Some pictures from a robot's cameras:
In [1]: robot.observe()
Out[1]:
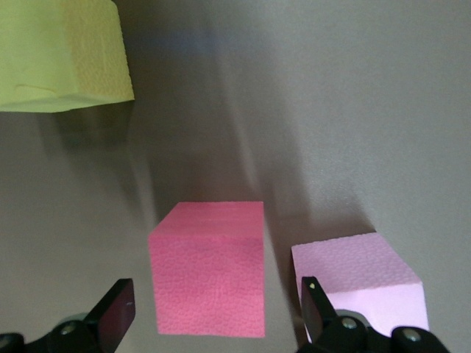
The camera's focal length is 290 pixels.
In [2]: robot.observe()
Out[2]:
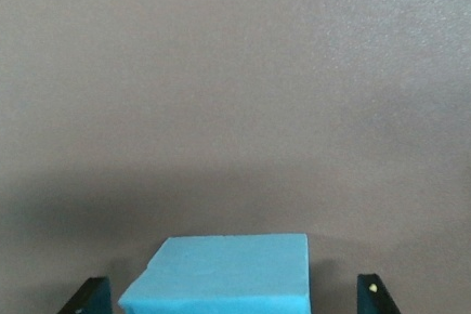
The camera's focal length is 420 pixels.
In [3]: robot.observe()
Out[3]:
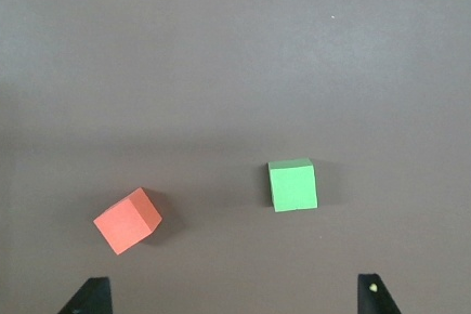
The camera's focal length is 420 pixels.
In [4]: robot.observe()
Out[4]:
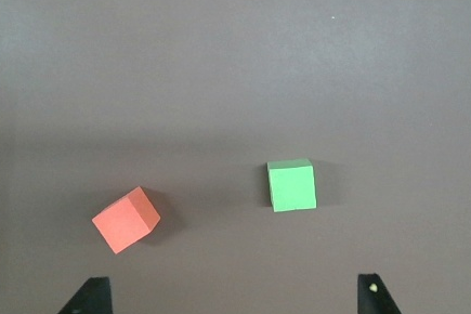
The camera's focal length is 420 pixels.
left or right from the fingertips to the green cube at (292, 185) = Right.
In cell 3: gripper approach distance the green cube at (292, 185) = 39.6 cm.
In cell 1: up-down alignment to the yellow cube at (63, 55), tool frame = Up 12.0 cm.
